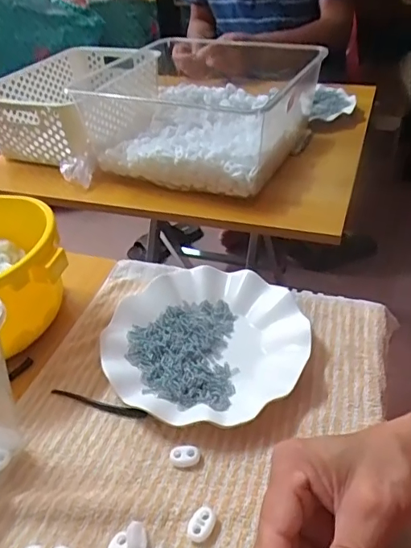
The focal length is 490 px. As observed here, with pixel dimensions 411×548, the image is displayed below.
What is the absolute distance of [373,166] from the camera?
1.549 metres

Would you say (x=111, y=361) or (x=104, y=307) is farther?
(x=104, y=307)

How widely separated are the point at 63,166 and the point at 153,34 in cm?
99.8

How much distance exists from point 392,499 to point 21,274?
0.317m

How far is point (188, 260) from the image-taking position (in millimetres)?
1305

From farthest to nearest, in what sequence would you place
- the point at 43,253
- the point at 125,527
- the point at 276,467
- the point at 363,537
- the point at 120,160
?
the point at 120,160 > the point at 43,253 > the point at 125,527 > the point at 276,467 > the point at 363,537

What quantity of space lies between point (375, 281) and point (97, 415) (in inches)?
43.31

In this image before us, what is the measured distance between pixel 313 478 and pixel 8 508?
21.7cm

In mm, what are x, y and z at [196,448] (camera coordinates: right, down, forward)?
(-7, 131, 370)

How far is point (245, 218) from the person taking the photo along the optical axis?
0.643m

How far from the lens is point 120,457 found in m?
0.375

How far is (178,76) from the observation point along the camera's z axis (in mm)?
1171

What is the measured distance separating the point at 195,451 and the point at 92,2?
150.3 centimetres

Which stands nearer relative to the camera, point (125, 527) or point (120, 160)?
point (125, 527)

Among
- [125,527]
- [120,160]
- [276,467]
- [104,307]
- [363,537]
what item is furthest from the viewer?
[120,160]

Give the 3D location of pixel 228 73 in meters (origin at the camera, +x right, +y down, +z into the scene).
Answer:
(0.052, -0.462, 1.111)

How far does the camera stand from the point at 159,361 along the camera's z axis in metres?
0.428

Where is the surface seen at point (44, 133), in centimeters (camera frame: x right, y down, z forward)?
(-24.9, -21.8, 75.0)

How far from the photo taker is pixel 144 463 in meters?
0.371

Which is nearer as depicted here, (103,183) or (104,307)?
(104,307)

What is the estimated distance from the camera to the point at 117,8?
1.463m

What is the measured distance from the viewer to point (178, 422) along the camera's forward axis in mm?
374

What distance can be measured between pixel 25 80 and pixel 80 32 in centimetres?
62.6
